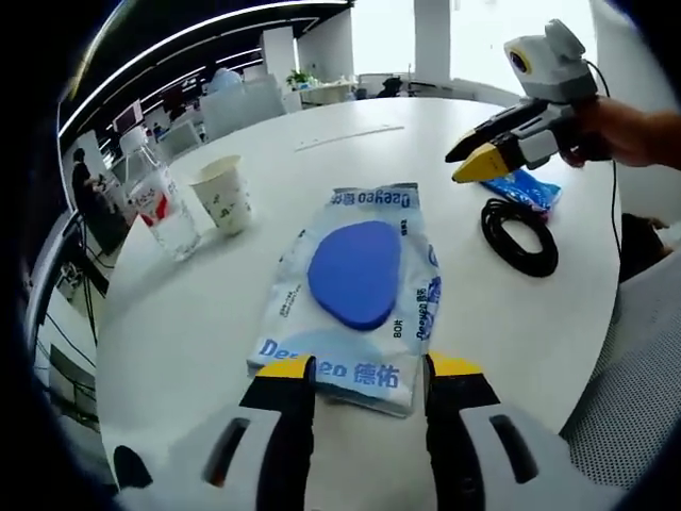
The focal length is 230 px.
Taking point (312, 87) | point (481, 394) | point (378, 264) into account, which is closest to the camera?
point (481, 394)

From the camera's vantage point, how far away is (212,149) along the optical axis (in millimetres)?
583

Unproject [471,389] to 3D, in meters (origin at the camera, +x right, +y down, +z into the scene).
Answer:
(0.045, 0.052, 0.075)

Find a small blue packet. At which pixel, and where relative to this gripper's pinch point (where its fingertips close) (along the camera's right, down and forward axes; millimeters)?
(521, 190), offset (240, -158, 138)

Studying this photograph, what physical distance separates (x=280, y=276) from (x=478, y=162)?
197 mm

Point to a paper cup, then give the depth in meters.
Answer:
[223, 194], 0.199 meters

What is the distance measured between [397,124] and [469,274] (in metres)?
0.52

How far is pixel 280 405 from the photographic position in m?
0.07

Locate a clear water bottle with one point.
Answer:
(160, 202)

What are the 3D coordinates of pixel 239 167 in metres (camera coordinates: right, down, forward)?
(-0.134, -0.104, 0.205)

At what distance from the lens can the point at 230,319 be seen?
0.545 feet

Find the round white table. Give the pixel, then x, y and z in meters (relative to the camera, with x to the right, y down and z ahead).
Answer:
(511, 330), at (0.120, 0.055, 0.147)

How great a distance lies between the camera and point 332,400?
0.411ft

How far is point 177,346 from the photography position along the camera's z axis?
0.475ft

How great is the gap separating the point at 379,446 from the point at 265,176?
399 mm

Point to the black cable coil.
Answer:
[518, 235]

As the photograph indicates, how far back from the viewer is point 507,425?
0.165ft

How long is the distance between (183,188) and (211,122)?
0.78 m

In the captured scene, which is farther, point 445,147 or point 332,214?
point 445,147

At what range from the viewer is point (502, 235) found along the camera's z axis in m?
0.20

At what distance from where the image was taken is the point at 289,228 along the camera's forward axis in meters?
0.24
